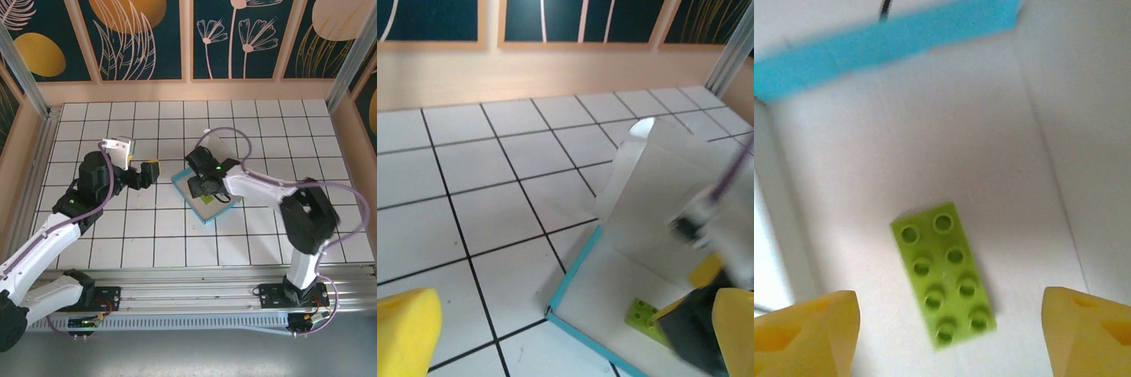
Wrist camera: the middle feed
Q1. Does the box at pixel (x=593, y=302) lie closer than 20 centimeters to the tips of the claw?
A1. nope

